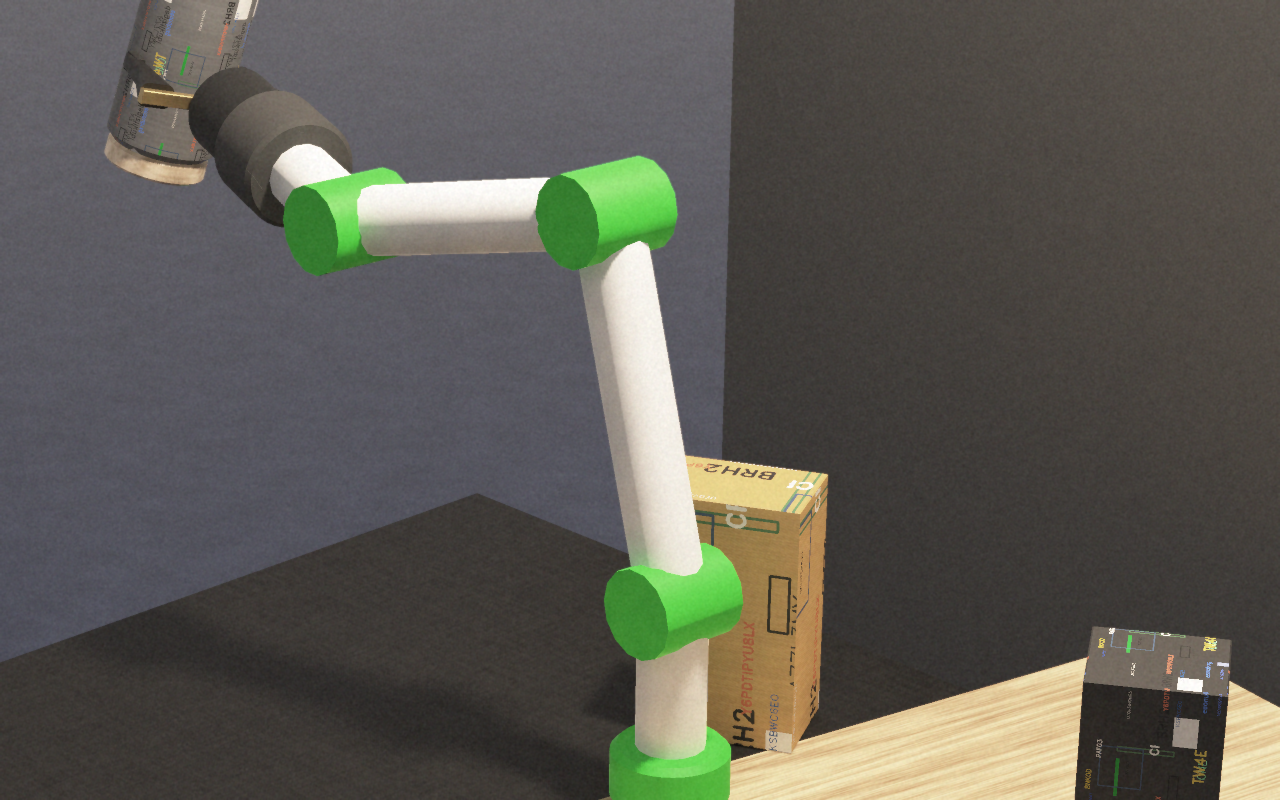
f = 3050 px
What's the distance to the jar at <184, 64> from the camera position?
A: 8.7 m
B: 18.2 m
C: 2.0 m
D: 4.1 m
C
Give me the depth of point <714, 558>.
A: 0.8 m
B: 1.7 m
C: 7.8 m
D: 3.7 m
B
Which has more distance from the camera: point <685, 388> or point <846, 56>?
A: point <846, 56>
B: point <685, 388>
B
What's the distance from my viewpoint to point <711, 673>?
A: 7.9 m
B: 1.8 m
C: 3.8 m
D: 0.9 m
B
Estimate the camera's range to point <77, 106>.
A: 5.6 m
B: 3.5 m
A
